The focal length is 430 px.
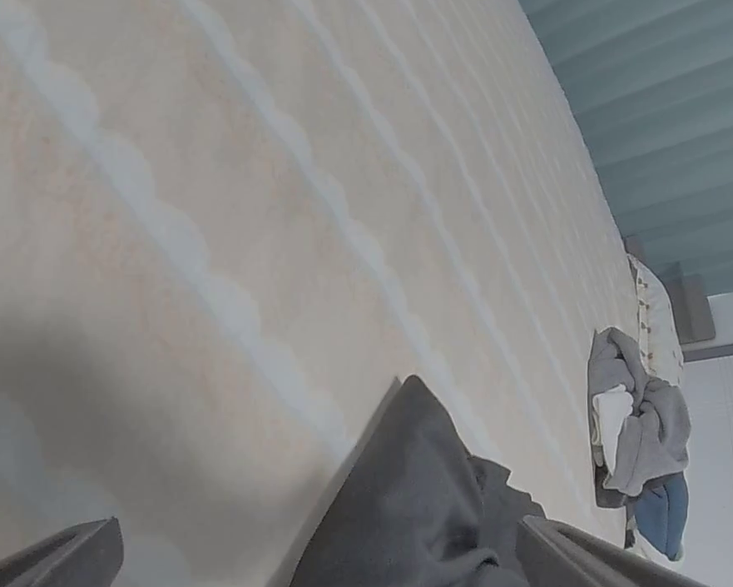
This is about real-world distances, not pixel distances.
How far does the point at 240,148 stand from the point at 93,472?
0.402 feet

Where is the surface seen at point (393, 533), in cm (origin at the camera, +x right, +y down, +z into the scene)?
(1.1, 8.6, 14.4)

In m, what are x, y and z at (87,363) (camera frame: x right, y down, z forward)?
(-0.073, 0.018, 0.098)

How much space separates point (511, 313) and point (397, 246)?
0.501ft

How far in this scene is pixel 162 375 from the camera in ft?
0.375

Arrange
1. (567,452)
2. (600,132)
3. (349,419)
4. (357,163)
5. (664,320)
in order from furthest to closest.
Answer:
(600,132)
(664,320)
(567,452)
(357,163)
(349,419)

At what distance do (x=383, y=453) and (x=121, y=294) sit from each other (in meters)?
0.112

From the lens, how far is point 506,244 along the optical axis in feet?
1.180

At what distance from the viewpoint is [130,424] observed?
103mm

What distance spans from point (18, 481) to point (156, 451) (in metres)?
0.038

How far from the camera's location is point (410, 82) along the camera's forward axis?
288 mm

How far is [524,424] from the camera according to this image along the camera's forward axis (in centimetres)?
32.0

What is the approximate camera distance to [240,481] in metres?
0.126

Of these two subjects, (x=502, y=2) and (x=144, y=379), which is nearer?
(x=144, y=379)

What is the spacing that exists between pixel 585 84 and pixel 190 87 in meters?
1.495

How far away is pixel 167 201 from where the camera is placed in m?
0.128

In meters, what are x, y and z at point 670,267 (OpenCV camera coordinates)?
(1.267, -0.120, 1.625)

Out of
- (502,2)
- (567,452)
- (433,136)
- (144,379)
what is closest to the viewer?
(144,379)

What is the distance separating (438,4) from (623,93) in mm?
1192

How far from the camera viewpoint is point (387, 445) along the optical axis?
0.166 m

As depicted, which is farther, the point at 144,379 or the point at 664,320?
the point at 664,320

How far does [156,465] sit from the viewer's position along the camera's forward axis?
0.348 ft

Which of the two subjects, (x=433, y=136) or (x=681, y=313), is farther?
(x=681, y=313)
